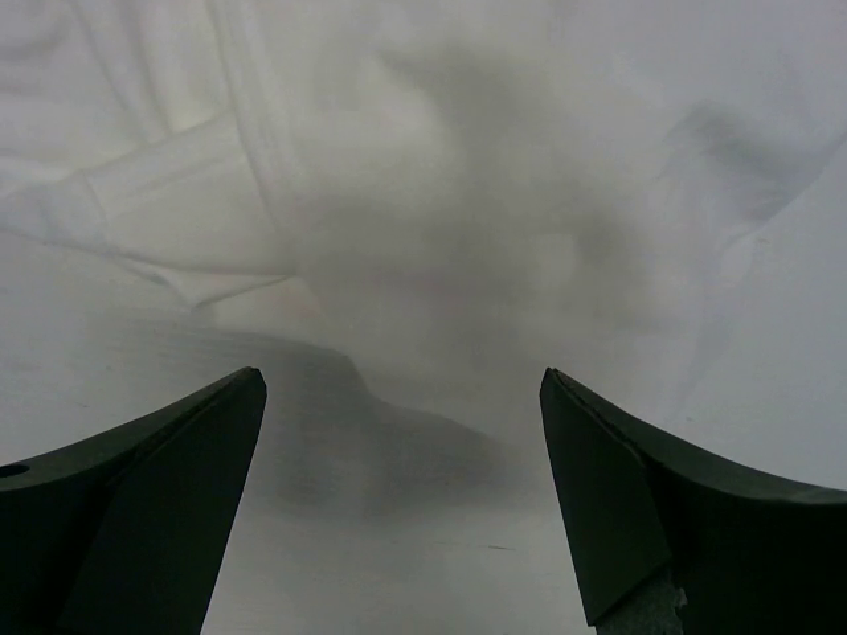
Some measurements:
**Question:** What's the forward offset of the cloth seen at (469, 195) from the fingertips along the tool axis? A rough figure will do.
**Answer:** Approx. 7 centimetres

**Question:** Is the cloth seen at (469, 195) left or right of the gripper, and by how much? A rough figure will do.
**Answer:** 2 centimetres to the right

